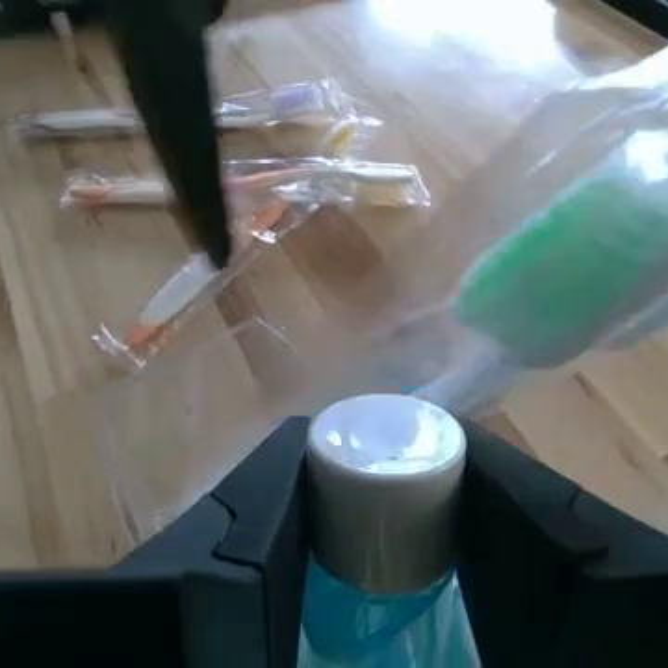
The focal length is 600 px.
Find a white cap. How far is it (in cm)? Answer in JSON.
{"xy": [383, 436], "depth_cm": 8.6}
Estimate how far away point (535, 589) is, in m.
0.07
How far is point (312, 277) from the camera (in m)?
0.29
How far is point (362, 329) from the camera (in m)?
0.27
